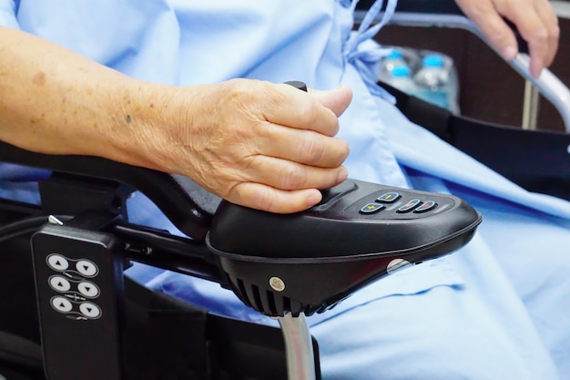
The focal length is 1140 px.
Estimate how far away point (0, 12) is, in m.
0.737
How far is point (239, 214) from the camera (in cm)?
62.9
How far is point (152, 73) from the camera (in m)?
0.803
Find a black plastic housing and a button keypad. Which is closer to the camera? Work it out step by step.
Black plastic housing: at (331, 246), depth ≈ 60.6 cm
Button keypad: at (74, 287), depth ≈ 67.8 cm
Compare the depths: 60.6 < 67.8
Answer: black plastic housing
